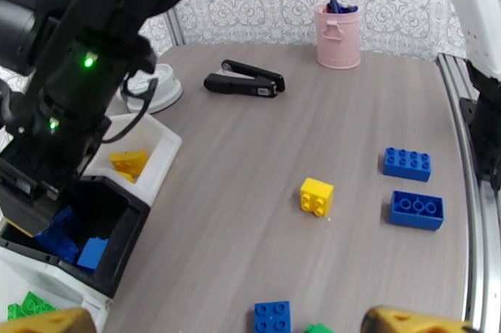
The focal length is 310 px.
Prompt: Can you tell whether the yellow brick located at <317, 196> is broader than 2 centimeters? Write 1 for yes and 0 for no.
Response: 1

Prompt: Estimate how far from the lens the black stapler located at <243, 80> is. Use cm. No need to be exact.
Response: 52 centimeters

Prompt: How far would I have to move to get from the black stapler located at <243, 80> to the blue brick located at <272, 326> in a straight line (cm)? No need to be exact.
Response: 41 centimeters

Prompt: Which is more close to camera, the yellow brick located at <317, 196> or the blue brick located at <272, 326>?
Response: the blue brick

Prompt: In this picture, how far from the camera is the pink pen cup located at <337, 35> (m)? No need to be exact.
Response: 0.48 meters

